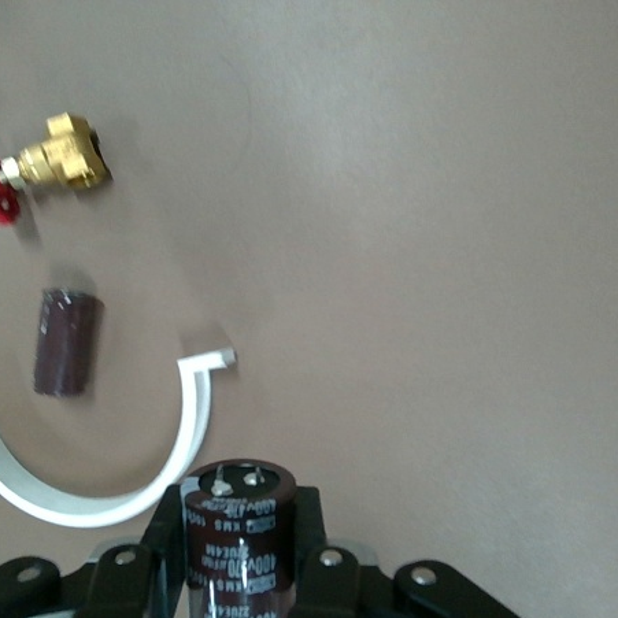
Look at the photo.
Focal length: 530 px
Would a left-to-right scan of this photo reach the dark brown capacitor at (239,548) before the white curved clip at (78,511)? no
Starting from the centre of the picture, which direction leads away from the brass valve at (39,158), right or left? right
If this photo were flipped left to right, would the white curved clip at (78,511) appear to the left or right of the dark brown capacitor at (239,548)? right
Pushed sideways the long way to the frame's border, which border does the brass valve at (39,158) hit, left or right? right
